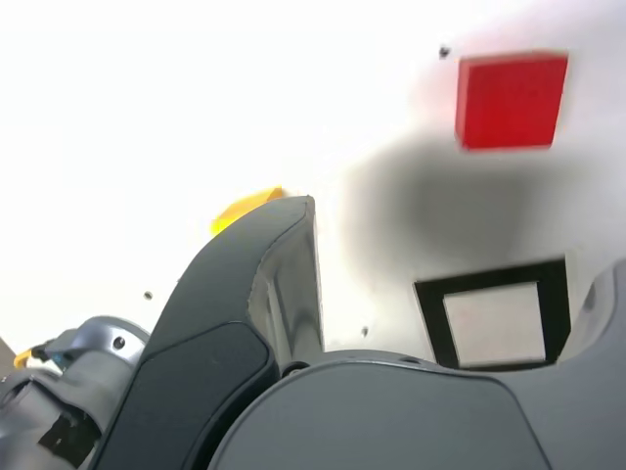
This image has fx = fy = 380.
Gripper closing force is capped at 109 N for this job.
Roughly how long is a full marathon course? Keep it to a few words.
About 42.2 kilometres
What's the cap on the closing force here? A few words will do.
109 N
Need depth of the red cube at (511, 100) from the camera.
17.0 centimeters
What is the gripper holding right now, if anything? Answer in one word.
Nothing
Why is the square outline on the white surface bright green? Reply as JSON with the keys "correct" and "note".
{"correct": false, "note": "The square outline is black, not green."}
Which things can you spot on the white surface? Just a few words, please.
Red block, black square outline, yellow object
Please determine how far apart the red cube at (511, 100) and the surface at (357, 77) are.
8.5 centimeters
